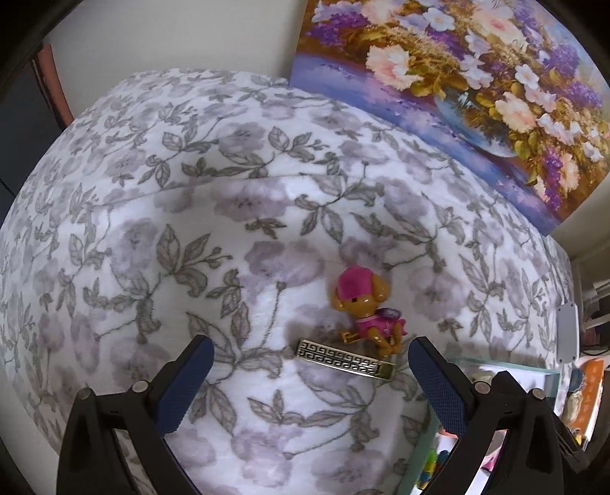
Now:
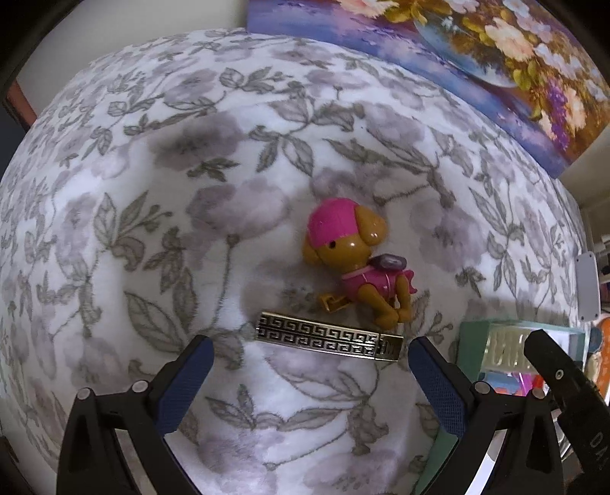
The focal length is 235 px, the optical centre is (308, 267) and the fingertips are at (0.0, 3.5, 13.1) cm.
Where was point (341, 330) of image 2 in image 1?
[354, 356]
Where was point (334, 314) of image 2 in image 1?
[349, 345]
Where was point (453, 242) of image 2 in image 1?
[439, 299]
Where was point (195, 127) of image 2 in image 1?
[252, 188]
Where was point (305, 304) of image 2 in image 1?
[329, 336]
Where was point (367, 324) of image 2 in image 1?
[370, 353]
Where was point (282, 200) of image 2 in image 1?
[318, 260]
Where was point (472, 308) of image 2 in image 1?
[450, 349]
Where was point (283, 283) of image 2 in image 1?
[315, 320]
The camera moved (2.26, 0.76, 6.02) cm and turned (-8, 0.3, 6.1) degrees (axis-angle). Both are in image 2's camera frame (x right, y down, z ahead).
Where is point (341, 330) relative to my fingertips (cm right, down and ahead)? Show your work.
Same point in image 1: (354, 356)
Lens distortion: too large to triangulate
Estimated depth ≈ 11.6 cm
Right of the camera = (x − centre x) × depth ÷ focal length = (341 − 308) × 11.6 ÷ 235 = 1.6 cm
Down from the camera = (y − centre y) × depth ÷ focal length = (330 − 267) × 11.6 ÷ 235 = 3.1 cm
From the fingertips = (right, down, depth) − fingertips = (1.6, 3.1, 11.6) − (0.0, 3.5, 13.1) = (1.6, -0.4, -1.5) cm
Between the fingers? yes
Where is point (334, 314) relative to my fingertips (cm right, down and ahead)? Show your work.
Same point in image 1: (349, 345)
Lens distortion: too large to triangulate
Estimated depth ≈ 13.6 cm
Right of the camera = (x − centre x) × depth ÷ focal length = (334 − 308) × 13.6 ÷ 235 = 1.5 cm
Down from the camera = (y − centre y) × depth ÷ focal length = (314 − 267) × 13.6 ÷ 235 = 2.7 cm
From the fingertips = (right, down, depth) − fingertips = (1.5, 2.7, 13.6) − (0.0, 3.5, 13.1) = (1.5, -0.8, 0.5) cm
Between the fingers? maybe
